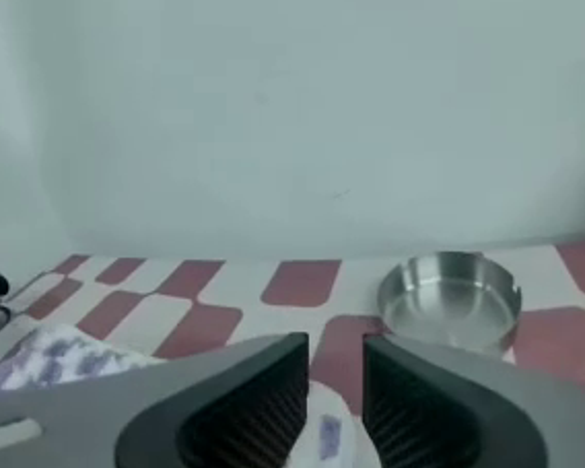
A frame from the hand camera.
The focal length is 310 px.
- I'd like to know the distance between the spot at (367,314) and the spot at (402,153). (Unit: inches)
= 6.2
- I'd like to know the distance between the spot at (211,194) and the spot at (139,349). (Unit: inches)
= 7.8
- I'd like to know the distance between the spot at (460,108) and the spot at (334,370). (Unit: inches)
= 9.8
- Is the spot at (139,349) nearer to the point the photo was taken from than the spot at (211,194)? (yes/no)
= Yes.
